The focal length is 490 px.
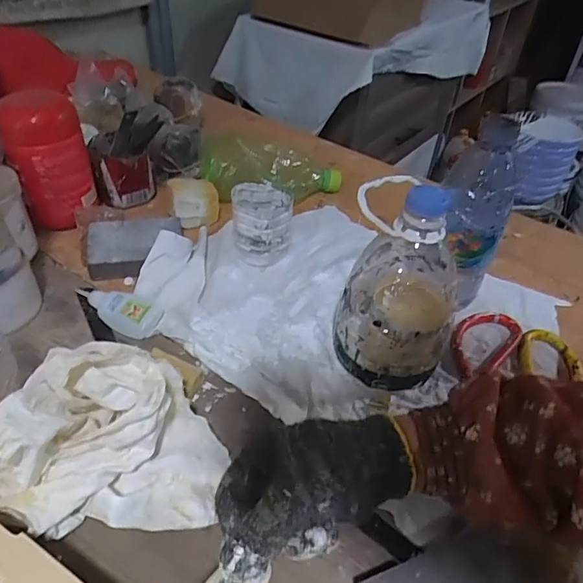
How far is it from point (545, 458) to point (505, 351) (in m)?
0.187

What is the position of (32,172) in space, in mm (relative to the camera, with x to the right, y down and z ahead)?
(-278, -128, 527)

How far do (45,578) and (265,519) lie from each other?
0.418 feet

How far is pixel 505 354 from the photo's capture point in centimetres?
46.5

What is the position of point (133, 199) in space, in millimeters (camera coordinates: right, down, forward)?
(-200, -117, 622)

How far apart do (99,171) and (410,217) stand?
1.329 feet

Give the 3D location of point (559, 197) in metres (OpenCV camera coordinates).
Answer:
(0.847, -0.296, 1.550)

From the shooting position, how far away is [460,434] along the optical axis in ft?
0.999

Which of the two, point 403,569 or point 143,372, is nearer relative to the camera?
point 403,569

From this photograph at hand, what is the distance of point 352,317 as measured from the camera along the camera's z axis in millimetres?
415

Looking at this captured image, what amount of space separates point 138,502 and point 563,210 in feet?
5.344

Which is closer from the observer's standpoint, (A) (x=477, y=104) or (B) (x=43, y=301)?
(B) (x=43, y=301)

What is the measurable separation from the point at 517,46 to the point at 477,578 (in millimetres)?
1853

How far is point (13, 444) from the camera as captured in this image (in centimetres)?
30.1

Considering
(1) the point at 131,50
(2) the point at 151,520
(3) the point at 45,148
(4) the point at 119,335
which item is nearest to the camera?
(2) the point at 151,520

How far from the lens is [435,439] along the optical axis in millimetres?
306

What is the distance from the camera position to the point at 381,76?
1.186 m

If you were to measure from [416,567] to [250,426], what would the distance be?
157 millimetres

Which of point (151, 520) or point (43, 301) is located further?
point (43, 301)

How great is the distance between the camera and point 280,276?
0.538 m

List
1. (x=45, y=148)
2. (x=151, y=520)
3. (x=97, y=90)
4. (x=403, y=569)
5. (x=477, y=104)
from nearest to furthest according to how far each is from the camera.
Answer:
(x=403, y=569)
(x=151, y=520)
(x=45, y=148)
(x=97, y=90)
(x=477, y=104)

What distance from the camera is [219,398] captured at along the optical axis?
1.387 feet

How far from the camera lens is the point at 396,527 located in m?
0.350
